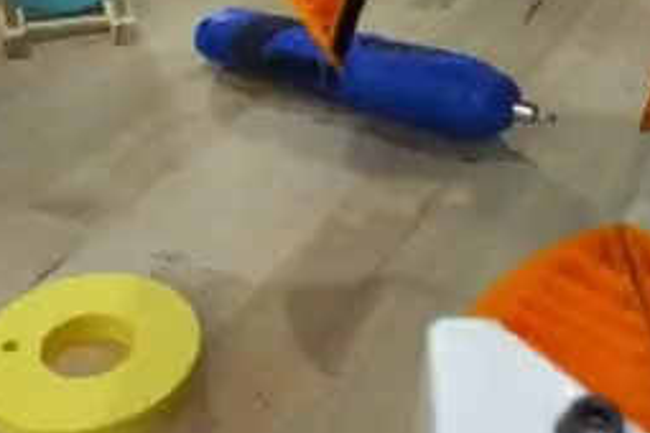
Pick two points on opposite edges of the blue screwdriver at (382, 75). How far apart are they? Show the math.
Physical span ≈ 22.3 cm
Endpoints: (197, 26), (549, 120)
Span in the image = √((549 − 197)² + (120 − 26)²) = 364 px
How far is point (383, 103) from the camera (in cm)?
52.9
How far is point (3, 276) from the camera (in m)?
0.425
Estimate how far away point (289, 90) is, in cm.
57.5
